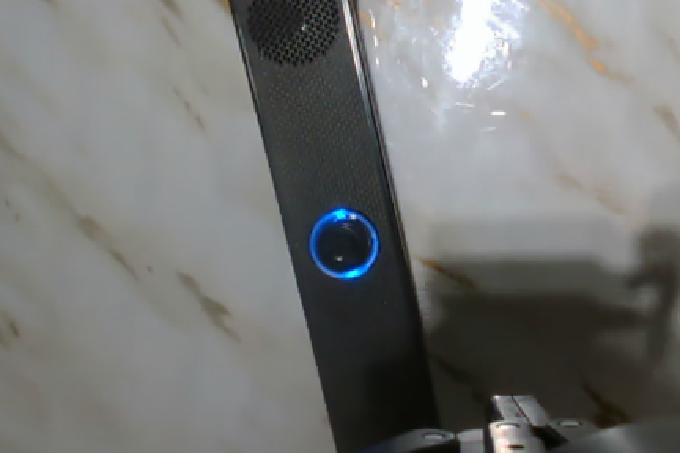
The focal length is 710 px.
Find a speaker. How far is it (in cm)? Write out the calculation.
Position in the image: (295, 10)
Edges: (282, 216), (391, 190)
Apparent size = √((391 - 282)² + (216 - 190)²) = 112 px
Physical size ≈ 5.9 cm
Depth = focal length × physical size / apparent size = 710 × 5.9 / 112 = 37.4 cm
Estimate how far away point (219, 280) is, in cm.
43.9
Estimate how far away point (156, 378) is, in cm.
45.5
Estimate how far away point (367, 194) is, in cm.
36.9
